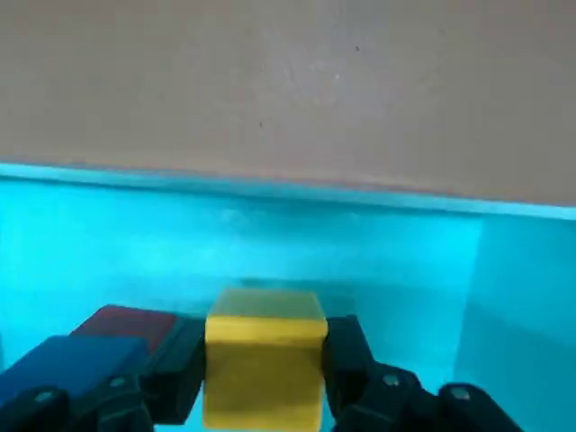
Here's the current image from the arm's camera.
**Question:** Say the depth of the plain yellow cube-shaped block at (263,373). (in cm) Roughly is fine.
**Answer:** 13 centimeters.

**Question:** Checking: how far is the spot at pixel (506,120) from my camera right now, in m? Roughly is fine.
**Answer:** 0.19 meters.

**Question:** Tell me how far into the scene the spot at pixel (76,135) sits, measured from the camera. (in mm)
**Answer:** 201 millimeters.

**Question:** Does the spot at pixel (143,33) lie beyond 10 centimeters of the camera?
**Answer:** Yes.

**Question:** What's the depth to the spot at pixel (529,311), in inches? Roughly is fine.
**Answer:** 6 inches.

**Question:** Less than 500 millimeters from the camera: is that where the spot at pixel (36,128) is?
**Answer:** Yes.

